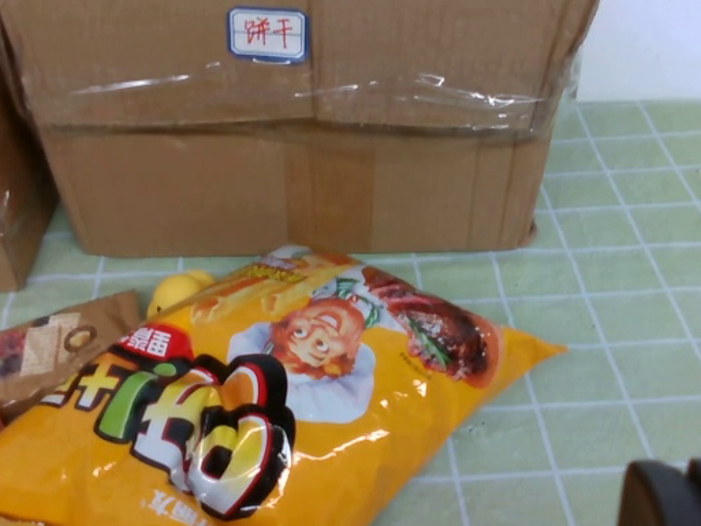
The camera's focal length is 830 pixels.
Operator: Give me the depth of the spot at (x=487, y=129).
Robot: Approximately 45.4 cm.
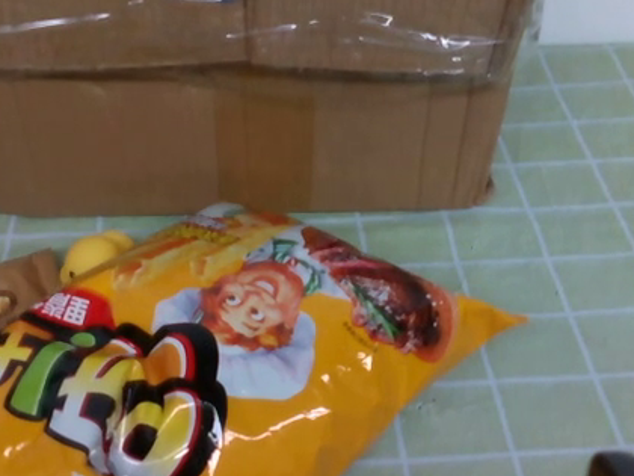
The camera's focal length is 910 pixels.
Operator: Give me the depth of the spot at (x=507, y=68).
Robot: Approximately 45.2 cm.
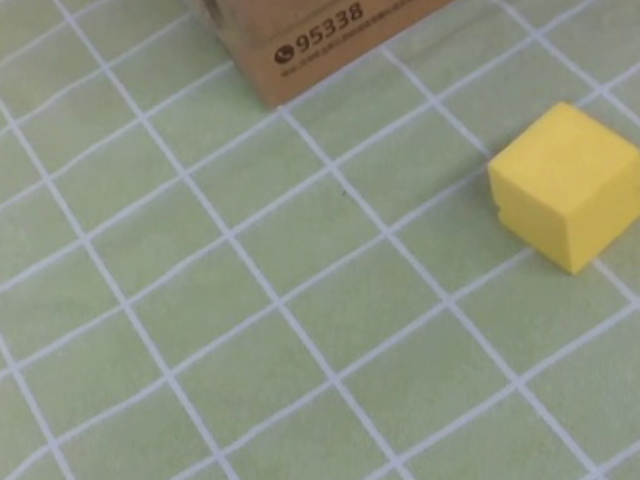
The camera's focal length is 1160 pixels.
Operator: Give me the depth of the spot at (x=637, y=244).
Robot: Approximately 40.8 cm.
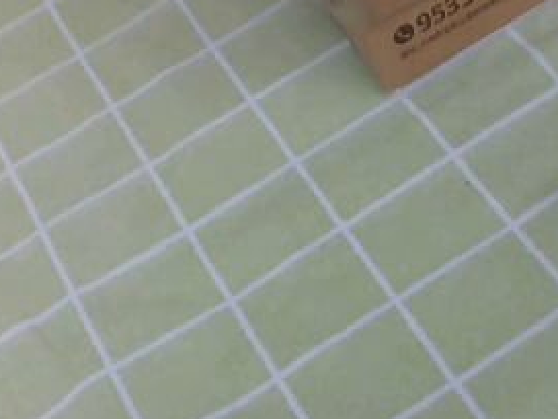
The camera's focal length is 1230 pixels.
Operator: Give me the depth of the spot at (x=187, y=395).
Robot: Approximately 43.0 cm.
